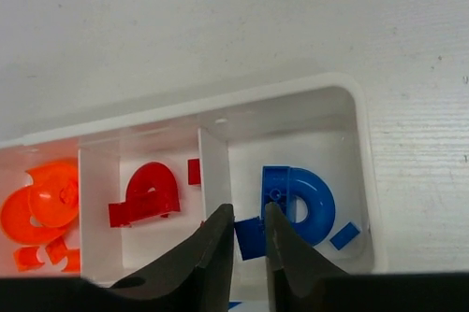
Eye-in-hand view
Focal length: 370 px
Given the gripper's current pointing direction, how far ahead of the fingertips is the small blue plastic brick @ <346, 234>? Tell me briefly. Something like 0.7 inches.
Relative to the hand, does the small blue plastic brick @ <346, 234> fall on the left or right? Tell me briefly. For the small blue plastic brick @ <346, 234>, it's right.
